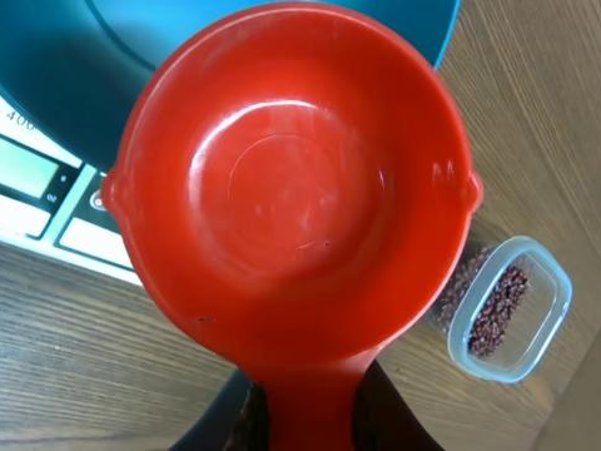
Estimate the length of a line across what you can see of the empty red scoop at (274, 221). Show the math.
Physical span ≈ 7.0 cm
Edges: (205, 346), (383, 28)
Span in the image = sqrt((383 - 205)^2 + (346 - 28)^2) = 364 px
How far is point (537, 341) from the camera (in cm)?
39.9
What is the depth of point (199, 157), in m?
0.095
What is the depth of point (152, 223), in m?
0.082
